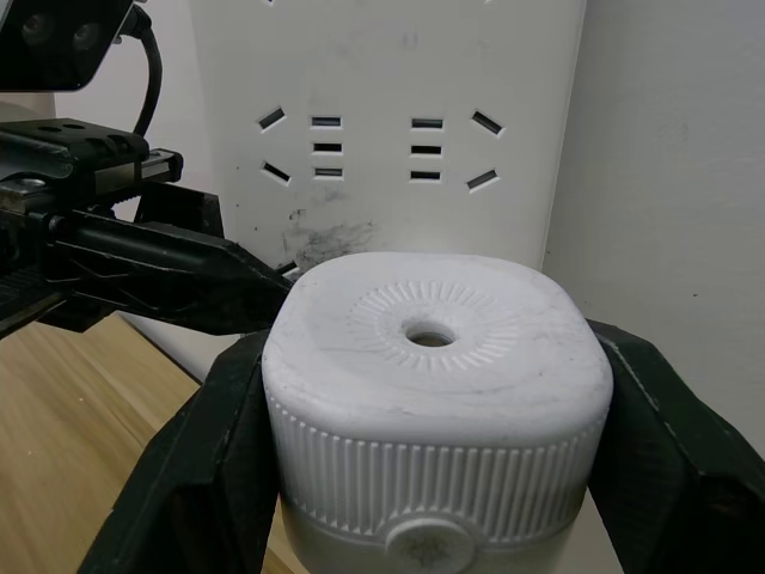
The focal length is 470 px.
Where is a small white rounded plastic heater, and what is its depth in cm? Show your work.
Location: (439, 383)
Endpoints: (270, 413), (605, 413)
Apparent span = 605 - 270 = 335 px
Actual span: about 4.9 cm
Distance from the camera = focal length * actual span / apparent span = 470 * 4.9 / 335 = 6.9 cm
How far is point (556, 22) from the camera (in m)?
0.090
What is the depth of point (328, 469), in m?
0.065
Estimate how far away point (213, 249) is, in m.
0.115
